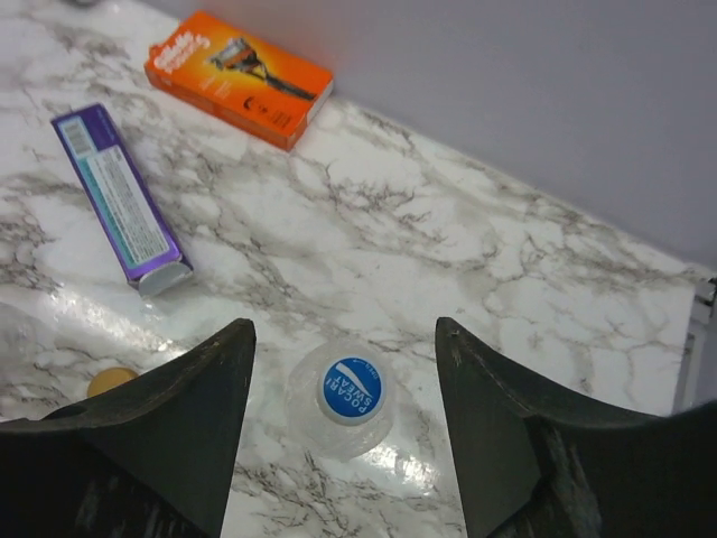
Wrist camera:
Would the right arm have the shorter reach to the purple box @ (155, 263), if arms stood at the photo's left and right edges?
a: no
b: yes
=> a
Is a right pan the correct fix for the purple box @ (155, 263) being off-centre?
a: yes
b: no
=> b
